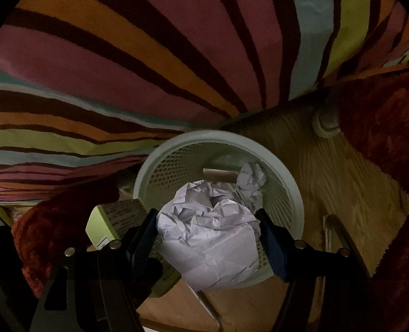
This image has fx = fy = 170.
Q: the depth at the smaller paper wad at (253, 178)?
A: 13.4 inches.
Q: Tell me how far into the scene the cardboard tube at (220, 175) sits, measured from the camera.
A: 15.1 inches.
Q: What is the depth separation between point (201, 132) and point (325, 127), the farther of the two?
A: 4.3 inches.
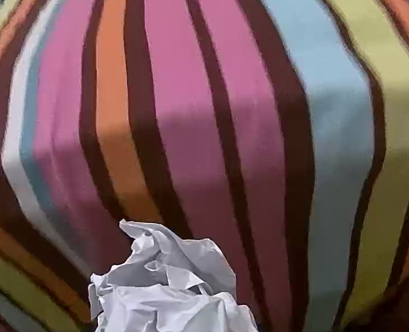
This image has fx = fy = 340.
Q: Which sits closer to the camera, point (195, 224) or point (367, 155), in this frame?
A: Point (367, 155).
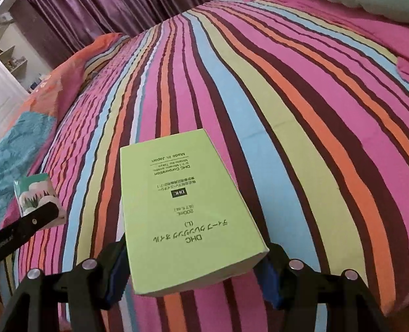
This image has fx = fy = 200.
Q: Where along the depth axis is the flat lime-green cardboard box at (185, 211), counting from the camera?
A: 3.3 inches.
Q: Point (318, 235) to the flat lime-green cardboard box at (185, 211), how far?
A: 4.2 inches.
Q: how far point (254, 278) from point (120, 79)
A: 24.0 inches.
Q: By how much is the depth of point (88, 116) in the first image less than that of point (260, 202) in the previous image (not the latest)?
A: 2.6 inches.
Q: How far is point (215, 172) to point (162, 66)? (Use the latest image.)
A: 17.1 inches.
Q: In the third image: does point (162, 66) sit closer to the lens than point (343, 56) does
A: Nope.
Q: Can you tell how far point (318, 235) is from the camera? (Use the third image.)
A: 4.9 inches.
